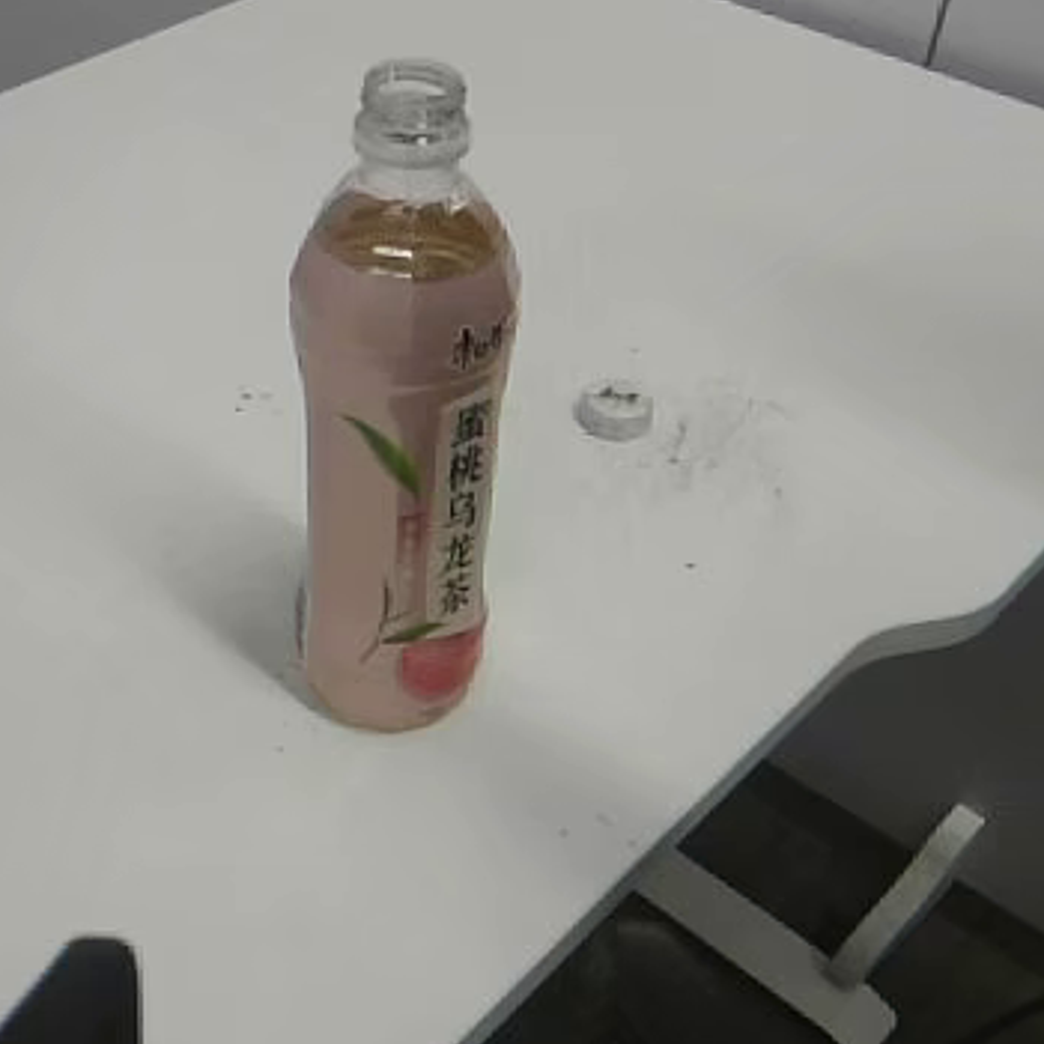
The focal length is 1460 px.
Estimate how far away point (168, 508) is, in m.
0.559
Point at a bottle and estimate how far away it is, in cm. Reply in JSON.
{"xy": [407, 269], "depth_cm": 37.5}
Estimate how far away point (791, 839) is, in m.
1.283
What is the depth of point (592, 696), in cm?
49.5
